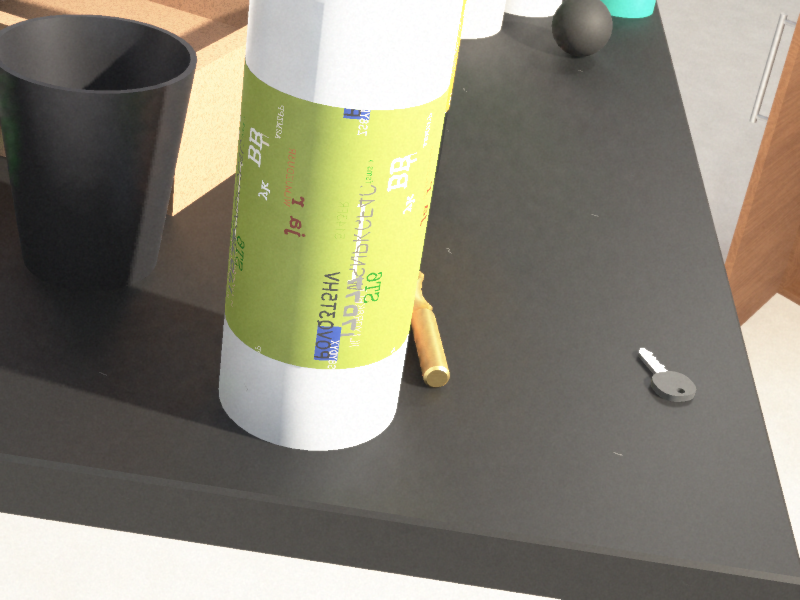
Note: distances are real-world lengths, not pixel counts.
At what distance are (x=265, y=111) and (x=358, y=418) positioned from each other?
0.14 m

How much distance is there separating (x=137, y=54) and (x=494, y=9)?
39.7 centimetres

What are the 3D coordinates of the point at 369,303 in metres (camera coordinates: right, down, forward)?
(-0.012, 0.001, 0.521)

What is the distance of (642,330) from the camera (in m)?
0.67

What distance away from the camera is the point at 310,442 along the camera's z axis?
0.55 m

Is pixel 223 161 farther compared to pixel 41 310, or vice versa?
pixel 223 161

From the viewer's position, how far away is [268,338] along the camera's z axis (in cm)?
52.9

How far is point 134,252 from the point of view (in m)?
0.63

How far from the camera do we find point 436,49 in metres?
0.48

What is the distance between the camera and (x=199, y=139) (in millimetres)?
700

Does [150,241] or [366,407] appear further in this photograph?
[150,241]

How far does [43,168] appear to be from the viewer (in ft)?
1.94

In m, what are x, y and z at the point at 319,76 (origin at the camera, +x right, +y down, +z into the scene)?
(-0.028, -0.077, 0.469)

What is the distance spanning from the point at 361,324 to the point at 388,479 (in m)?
0.07

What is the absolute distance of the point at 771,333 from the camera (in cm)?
234.2

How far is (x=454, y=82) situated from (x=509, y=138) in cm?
8.5
